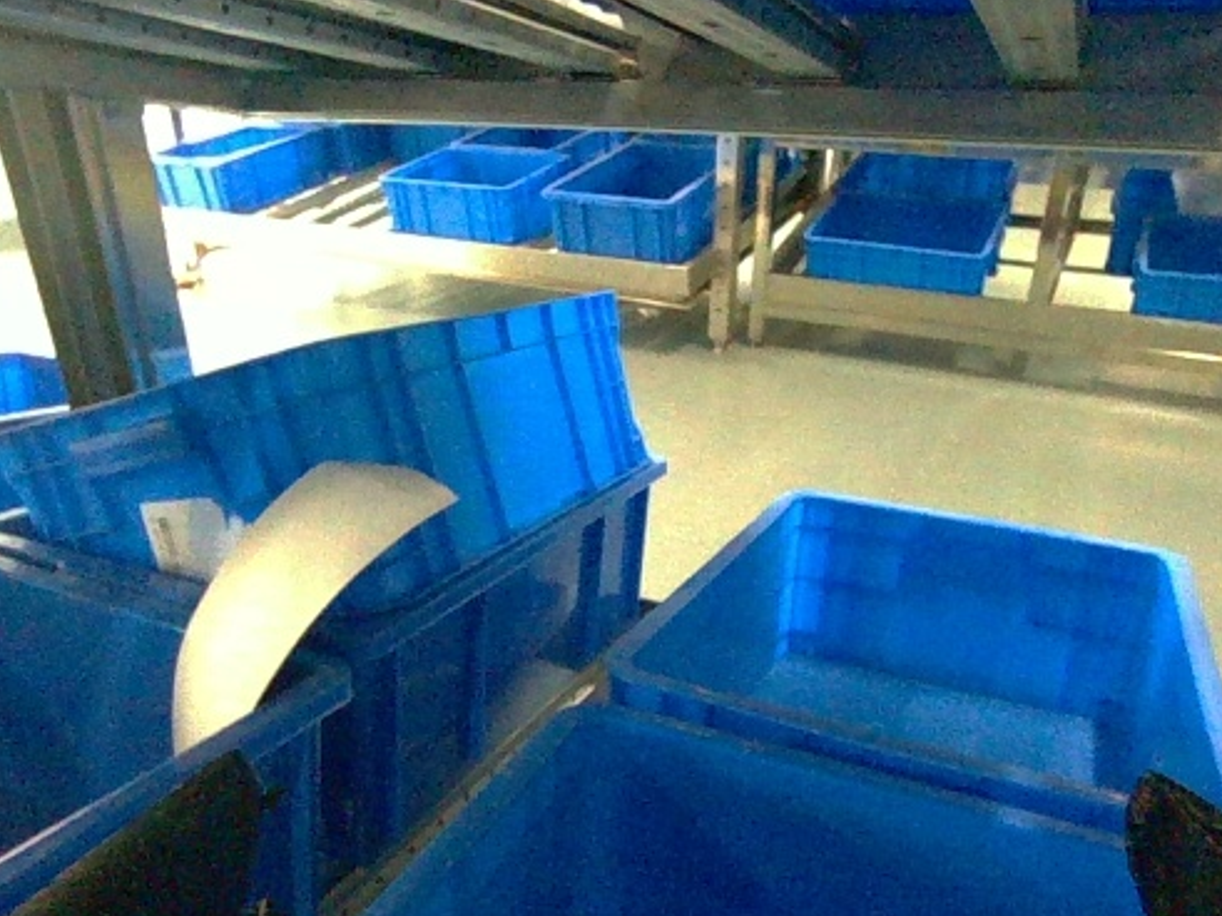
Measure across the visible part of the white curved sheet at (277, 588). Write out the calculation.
Physical size: about 17.0 cm
Endpoints: (172, 699), (396, 466)
Apparent size = sqrt((396 - 172)^2 + (699 - 466)^2) = 323 px
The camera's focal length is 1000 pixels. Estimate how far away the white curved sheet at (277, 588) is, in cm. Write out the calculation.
Depth = focal length * physical size / apparent size = 1000 * 17.0 / 323 = 52.6 cm
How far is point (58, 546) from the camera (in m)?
0.65
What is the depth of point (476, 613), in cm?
66.3
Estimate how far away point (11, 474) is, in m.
0.67
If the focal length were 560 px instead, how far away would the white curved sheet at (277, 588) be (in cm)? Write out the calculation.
Depth = focal length * physical size / apparent size = 560 * 17.0 / 323 = 29.5 cm
